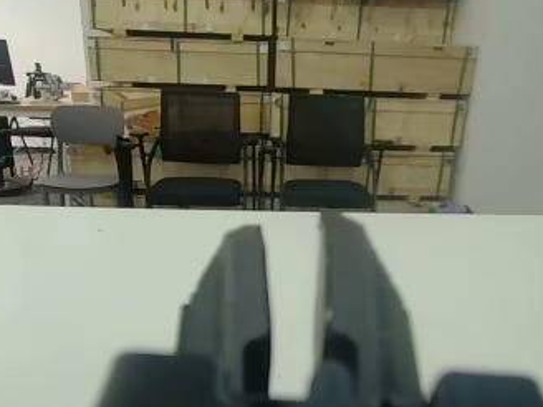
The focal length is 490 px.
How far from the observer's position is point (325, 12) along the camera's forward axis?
3.002 metres

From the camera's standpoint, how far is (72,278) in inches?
16.59

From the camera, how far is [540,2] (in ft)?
8.735

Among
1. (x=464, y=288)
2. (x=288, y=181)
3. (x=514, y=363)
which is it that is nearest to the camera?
(x=514, y=363)

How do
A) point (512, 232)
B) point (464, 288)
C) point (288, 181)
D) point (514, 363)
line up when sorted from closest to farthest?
point (514, 363) < point (464, 288) < point (512, 232) < point (288, 181)

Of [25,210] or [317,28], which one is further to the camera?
[317,28]

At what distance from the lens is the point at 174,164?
2867 millimetres

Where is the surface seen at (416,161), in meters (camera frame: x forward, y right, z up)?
(2.987, 0.877, 0.253)

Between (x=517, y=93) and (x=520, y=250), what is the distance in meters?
2.586

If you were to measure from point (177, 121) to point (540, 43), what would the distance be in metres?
1.984

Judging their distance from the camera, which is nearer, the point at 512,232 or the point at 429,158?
the point at 512,232

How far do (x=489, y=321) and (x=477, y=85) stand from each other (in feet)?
9.423

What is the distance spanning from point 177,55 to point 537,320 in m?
2.885

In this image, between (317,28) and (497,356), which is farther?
(317,28)

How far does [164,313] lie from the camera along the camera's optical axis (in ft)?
1.161

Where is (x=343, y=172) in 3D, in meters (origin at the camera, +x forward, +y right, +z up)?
(2.923, 0.426, 0.178)

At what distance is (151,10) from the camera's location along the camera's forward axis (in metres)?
2.946

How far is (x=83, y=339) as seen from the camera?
316mm

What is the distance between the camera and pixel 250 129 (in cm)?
303.3

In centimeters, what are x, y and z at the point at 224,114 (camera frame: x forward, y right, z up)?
(279.7, -25.7, 47.9)

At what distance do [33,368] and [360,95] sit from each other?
9.213ft

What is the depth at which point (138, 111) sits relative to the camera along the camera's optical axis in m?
2.847

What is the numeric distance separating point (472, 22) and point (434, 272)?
9.526 ft
